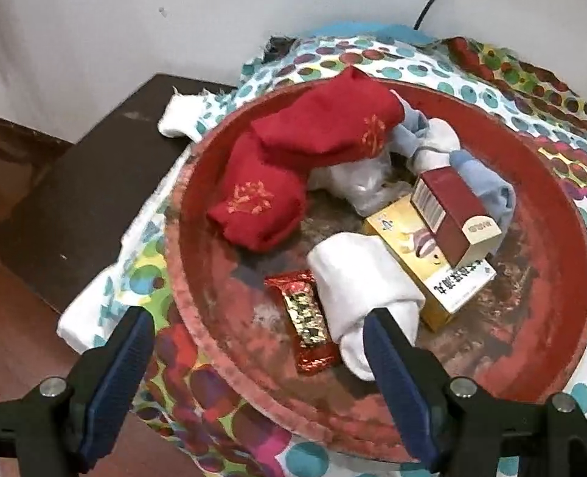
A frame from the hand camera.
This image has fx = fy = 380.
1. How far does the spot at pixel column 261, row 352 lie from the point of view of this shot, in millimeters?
Roughly 218 millimeters
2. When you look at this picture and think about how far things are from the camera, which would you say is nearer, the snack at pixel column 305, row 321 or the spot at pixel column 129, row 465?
The snack at pixel column 305, row 321
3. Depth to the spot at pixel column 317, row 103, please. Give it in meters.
Roughly 0.232 meters
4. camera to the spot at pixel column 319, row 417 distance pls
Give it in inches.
Roughly 7.6 inches
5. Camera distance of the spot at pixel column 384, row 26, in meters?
Roughly 0.432 meters
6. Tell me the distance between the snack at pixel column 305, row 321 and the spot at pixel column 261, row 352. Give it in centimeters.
Roughly 3.4 centimeters
